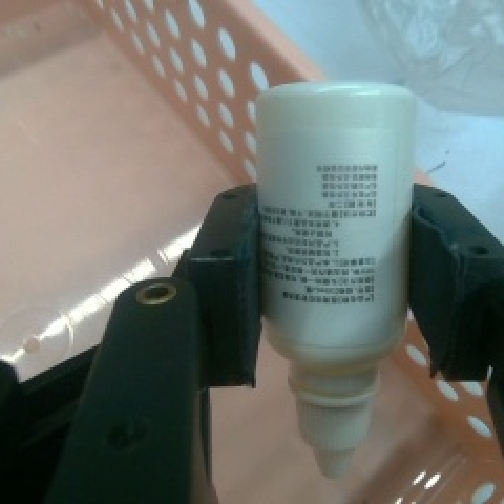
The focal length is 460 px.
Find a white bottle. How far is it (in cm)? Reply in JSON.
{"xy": [334, 127], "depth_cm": 8.8}
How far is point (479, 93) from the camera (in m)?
0.22
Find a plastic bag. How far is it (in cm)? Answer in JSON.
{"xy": [500, 57], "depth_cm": 23.2}
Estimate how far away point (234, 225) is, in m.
0.09
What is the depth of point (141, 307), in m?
0.07
